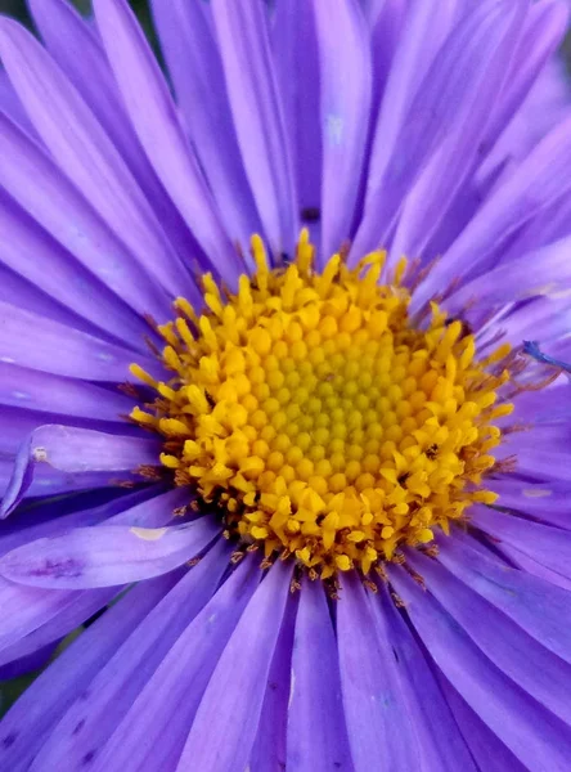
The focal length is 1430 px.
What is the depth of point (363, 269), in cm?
6.0
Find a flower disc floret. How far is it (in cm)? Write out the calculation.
Location: (327, 411)
Edges: (134, 367), (494, 462)
Apparent size = sqrt((494 - 134)**2 + (462 - 367)**2) = 372 px
True size ~ 1.5 cm
Depth = focal length * true size / apparent size = 1430 * 1.5 / 372 = 5.8 cm
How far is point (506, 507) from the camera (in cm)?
5.6
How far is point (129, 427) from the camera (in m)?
0.056
